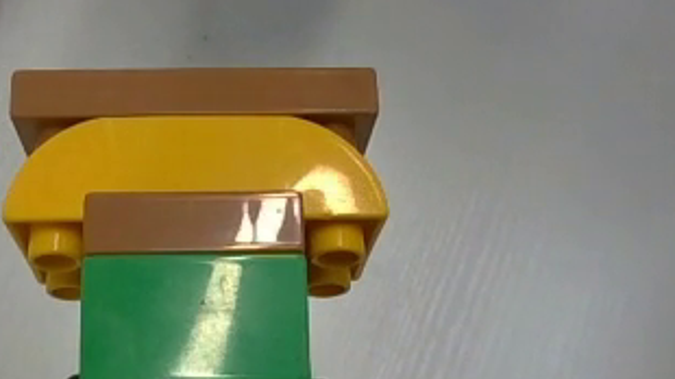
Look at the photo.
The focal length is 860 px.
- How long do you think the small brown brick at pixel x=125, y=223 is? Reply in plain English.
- The true length of the small brown brick at pixel x=125, y=223, not its pixel size, is 3.3 cm.
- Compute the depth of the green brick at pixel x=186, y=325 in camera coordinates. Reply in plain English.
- In camera coordinates, the green brick at pixel x=186, y=325 has a depth of 12.4 cm.
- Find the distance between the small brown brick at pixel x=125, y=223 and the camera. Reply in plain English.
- Measured from the camera, the small brown brick at pixel x=125, y=223 is 13.0 cm away.
